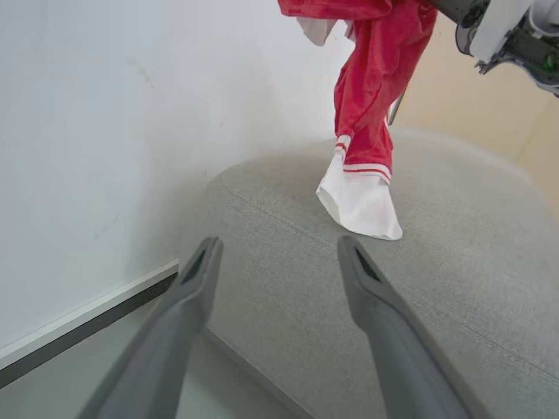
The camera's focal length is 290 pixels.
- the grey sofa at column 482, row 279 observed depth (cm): 28.9
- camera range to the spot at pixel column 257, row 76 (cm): 56.2
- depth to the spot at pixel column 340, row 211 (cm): 31.8
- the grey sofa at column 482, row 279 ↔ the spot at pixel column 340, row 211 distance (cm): 16.0
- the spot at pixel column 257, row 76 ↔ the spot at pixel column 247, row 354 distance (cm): 49.4
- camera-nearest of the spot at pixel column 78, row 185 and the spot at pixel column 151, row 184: spot at pixel column 78, row 185
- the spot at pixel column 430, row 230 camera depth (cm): 34.1
